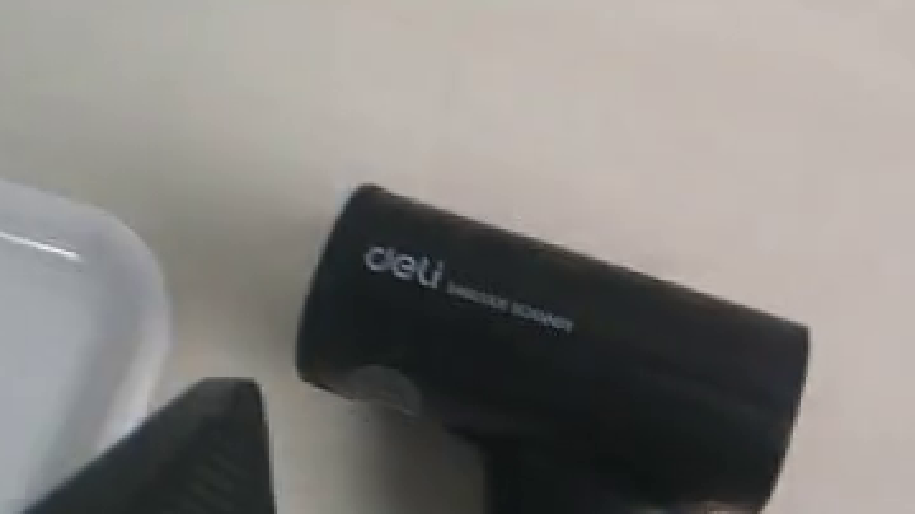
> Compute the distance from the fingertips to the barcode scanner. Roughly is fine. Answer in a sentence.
The gap between the jaw tips and the barcode scanner is about 10 cm.
